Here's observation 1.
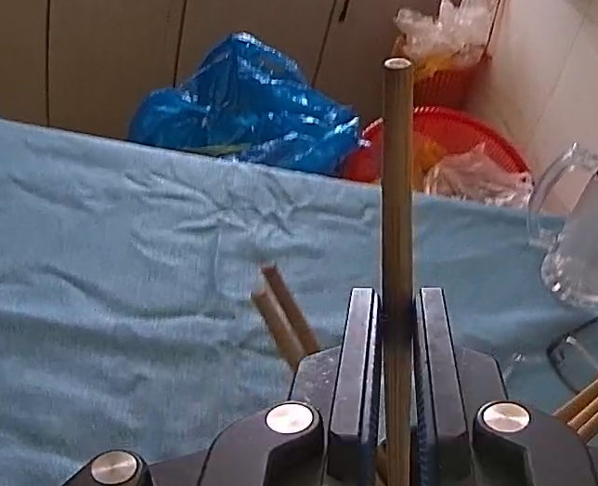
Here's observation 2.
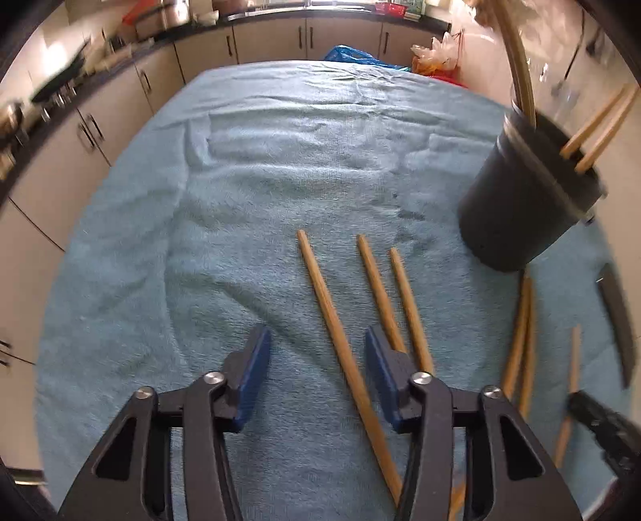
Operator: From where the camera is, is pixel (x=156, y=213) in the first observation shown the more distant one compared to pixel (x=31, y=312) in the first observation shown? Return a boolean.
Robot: True
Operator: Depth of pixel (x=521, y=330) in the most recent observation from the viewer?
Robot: 0.12 m.
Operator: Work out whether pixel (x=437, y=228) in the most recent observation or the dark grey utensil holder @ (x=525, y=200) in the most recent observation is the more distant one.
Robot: Pixel (x=437, y=228) in the most recent observation.
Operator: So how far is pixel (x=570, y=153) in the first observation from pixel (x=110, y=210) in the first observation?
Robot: 0.40 m.
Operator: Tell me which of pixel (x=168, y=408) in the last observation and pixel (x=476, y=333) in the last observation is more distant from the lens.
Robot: Pixel (x=476, y=333) in the last observation.
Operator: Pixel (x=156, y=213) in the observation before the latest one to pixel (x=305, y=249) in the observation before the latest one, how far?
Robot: 0.13 m.
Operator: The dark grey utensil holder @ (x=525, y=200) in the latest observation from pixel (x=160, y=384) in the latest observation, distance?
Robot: 0.23 m.
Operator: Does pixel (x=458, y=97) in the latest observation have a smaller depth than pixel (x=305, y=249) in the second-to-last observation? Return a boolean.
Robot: True
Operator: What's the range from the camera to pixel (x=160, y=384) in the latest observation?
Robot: 0.11 m.
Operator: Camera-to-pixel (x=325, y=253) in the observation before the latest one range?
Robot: 0.49 m.
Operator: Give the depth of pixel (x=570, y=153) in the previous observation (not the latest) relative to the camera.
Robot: 0.45 m.
